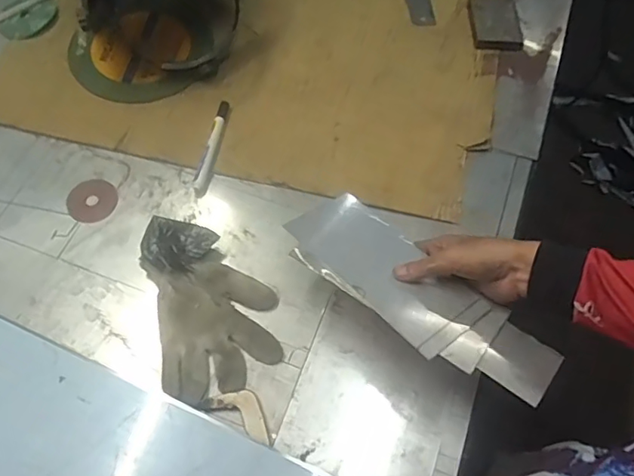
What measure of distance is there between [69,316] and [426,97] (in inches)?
21.94

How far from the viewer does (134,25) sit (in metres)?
0.821

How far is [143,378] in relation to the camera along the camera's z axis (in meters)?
0.603

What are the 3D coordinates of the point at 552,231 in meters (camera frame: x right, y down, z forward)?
(0.703, -0.019, 1.616)

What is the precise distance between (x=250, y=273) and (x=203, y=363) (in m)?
0.123

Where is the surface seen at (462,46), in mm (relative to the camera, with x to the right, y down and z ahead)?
(222, -292, 826)

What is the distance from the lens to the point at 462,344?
51.4cm

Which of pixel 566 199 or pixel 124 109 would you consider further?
pixel 566 199

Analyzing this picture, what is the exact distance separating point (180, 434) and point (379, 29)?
0.652 meters

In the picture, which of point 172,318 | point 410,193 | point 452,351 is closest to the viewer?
point 452,351

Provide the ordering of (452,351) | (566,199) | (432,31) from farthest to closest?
1. (566,199)
2. (432,31)
3. (452,351)

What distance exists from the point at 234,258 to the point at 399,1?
0.506 metres

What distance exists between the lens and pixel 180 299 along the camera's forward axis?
61.4 cm

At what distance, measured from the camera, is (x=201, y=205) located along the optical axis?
704 millimetres

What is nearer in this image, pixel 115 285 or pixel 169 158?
pixel 115 285

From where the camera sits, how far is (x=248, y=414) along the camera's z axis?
1.903 feet

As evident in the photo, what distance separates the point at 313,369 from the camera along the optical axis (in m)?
0.612

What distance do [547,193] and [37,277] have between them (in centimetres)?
140.8

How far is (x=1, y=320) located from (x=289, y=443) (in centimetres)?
34.7

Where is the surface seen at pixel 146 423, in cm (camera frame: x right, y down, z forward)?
(-17.3, 18.8, 54.9)

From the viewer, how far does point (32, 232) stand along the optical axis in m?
0.678

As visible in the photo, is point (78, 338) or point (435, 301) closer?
point (435, 301)

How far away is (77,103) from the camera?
766mm
